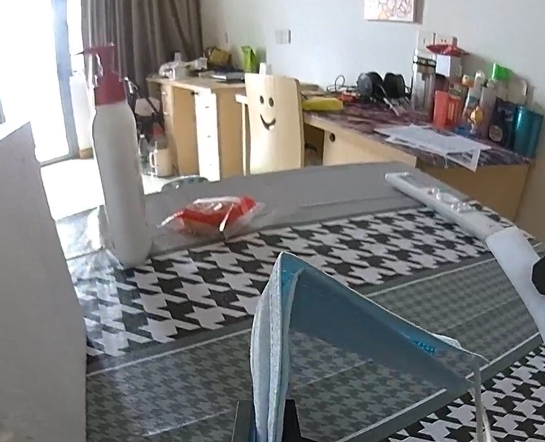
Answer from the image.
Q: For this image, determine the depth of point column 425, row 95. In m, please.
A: 1.13 metres.
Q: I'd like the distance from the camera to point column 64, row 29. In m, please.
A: 2.91 metres.
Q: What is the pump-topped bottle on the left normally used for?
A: Dispensing liquid
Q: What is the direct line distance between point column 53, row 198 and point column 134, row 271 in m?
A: 2.71 metres.
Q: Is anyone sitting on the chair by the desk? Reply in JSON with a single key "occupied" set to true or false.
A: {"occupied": false}
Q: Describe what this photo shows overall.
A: A light-blue face mask stands up in the foreground, in front of a table covered with a black, white and grey patterned cloth. A white bottle with a red top and a red and clear plastic packet are on the table. Behind it are a chair with a smiley face on its back, cluttered desks, and a bright window or door with curtains.
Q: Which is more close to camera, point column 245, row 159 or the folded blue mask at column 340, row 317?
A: The folded blue mask at column 340, row 317.
